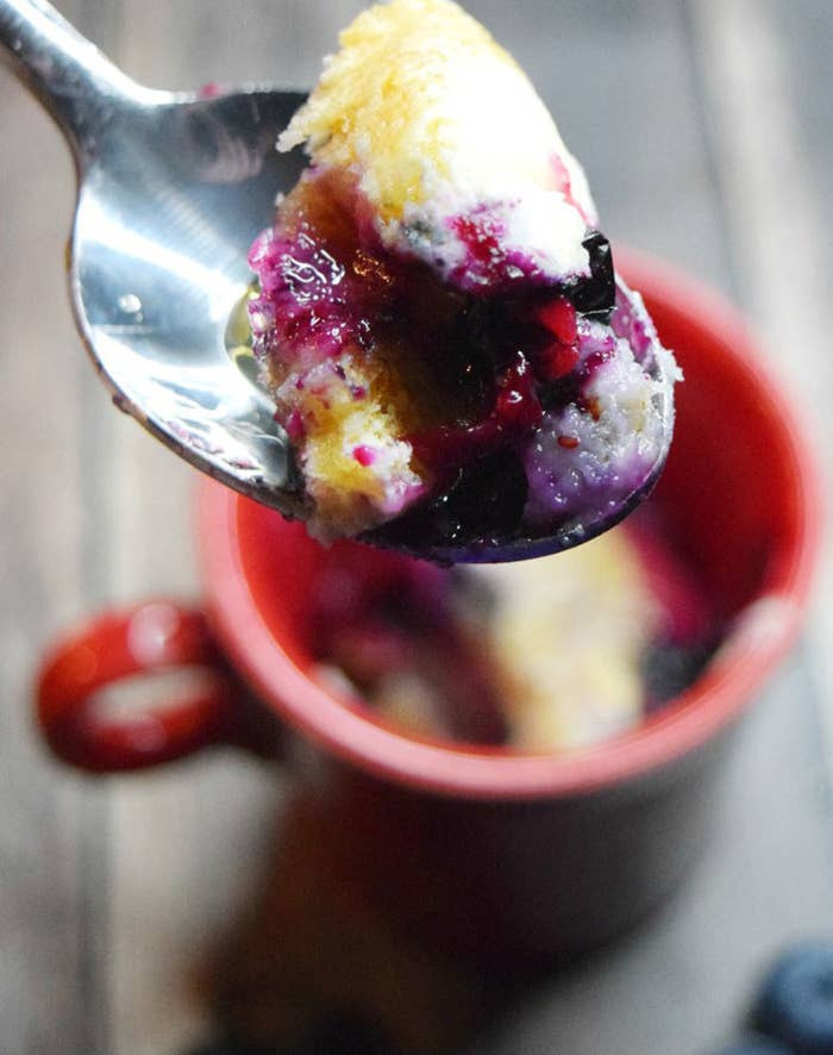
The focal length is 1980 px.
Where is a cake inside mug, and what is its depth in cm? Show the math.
Pixel: (513, 642)
Edges: (317, 645), (716, 635)
Size in pixels = √((716 − 317)² + (645 − 635)²) = 399 px
Actual size ≈ 6.1 cm
Distance = focal length × actual size ÷ size in pixels = 1980 × 6.1 ÷ 399 = 30.3 cm
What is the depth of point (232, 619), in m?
0.270
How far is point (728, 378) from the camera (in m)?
0.283
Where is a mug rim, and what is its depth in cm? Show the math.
Pixel: (539, 768)
Edges: (287, 720), (820, 516)
Size in pixels = √((820 − 287)² + (720 − 516)²) = 571 px
Actual size ≈ 7.6 cm
Distance = focal length × actual size ÷ size in pixels = 1980 × 7.6 ÷ 571 = 26.4 cm
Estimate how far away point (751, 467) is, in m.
0.285
